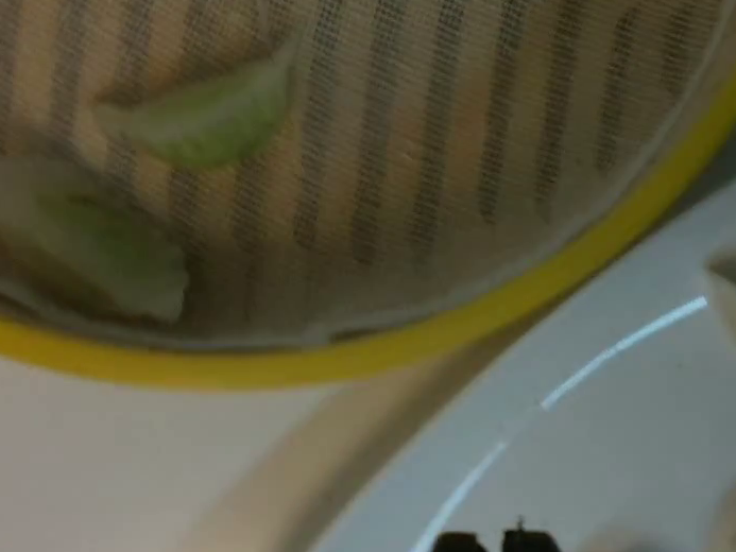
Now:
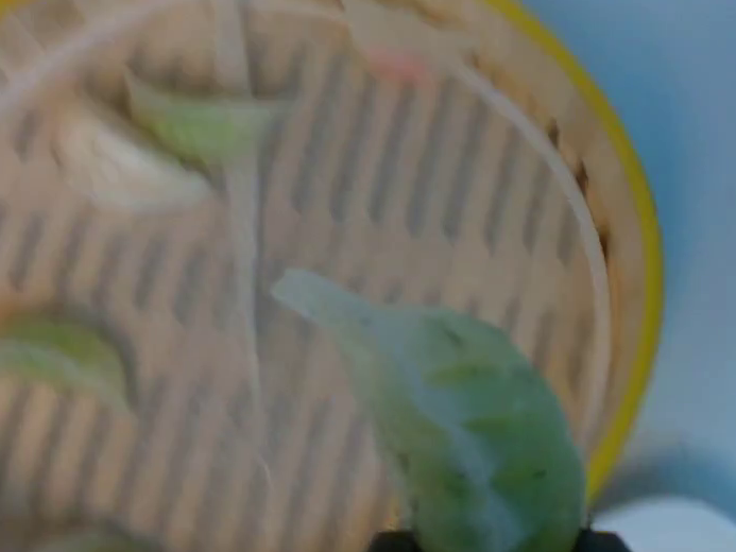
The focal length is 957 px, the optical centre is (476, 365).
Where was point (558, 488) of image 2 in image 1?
moved
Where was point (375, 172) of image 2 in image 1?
out of view
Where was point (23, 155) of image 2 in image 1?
out of view
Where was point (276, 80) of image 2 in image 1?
out of view
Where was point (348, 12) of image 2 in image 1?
out of view
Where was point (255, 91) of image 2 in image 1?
out of view
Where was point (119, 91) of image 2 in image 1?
out of view
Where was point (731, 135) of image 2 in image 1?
out of view
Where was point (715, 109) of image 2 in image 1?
out of view
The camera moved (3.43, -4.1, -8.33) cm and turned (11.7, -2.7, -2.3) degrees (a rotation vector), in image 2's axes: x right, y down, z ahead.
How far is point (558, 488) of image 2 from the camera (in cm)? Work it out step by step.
Same point in image 1: it moved, so can't triangulate
Depth by eye ≈ 11.1 cm
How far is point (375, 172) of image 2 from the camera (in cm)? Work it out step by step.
Same point in image 1: out of view, so can't triangulate
Depth by eye ≈ 33.3 cm
